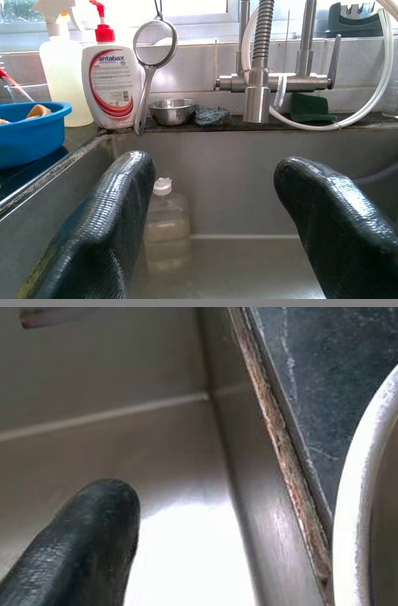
Q1. How far does the camera sit from pixel x=209, y=553?
A1. Maybe 374 mm.

Q2. As seen in the photo, which lies farther from the camera: pixel x=351, y=553 or pixel x=273, y=322?
A2. That would be pixel x=273, y=322.

Q3. Please report the distance between the lens and pixel x=330, y=524.
A3. Approximately 113 mm.

Q4. Tell me the distance between the camera and pixel x=102, y=525.
A4. That's 82 mm.

Q5. In this picture, how far from the camera is pixel x=319, y=464?
A5. Estimated at 126 mm.

Q6. Distance of pixel x=319, y=464 relative to pixel x=330, y=524?
A6. Just about 20 mm.

Q7. From where this photo was taken, how far away is pixel x=160, y=463?
A7. The camera is 437 mm from pixel x=160, y=463.

Q8. Checking: how far is pixel x=160, y=463 from pixel x=351, y=553?
A8. Straight line: 356 mm.

